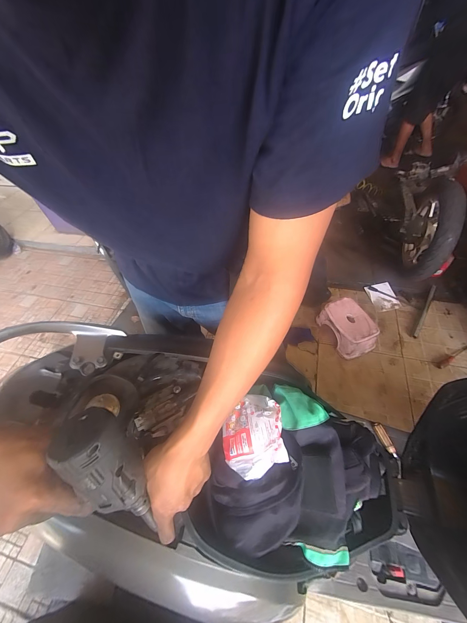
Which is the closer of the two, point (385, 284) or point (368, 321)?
point (368, 321)

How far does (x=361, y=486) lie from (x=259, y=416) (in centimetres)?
19.8

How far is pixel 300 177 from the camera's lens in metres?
0.181

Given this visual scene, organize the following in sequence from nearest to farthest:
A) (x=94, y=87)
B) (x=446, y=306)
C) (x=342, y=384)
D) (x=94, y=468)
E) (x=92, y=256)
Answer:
(x=94, y=87), (x=94, y=468), (x=342, y=384), (x=446, y=306), (x=92, y=256)

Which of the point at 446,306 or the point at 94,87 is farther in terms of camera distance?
the point at 446,306

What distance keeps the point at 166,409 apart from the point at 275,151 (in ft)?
1.369

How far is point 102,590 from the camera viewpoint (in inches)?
31.62

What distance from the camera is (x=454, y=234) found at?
1076 mm

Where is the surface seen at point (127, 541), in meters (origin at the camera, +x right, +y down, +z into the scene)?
(-0.143, 0.309, 0.331)

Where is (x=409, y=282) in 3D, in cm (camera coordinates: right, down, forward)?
(106.5, -17.7, 148.2)

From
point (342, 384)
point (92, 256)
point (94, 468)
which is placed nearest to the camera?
point (94, 468)

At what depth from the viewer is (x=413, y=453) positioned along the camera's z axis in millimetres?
477

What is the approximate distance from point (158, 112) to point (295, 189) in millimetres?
105

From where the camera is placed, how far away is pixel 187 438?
29.0cm

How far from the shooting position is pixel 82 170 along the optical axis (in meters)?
0.204

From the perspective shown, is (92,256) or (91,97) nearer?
(91,97)

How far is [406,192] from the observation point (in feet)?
4.645

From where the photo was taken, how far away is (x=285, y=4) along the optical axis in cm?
11.9

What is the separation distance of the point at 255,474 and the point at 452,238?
1321mm

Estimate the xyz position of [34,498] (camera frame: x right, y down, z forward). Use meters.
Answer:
(-0.183, 0.172, 0.226)

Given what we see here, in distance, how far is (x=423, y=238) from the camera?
130.2cm

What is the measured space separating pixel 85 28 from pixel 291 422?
483mm
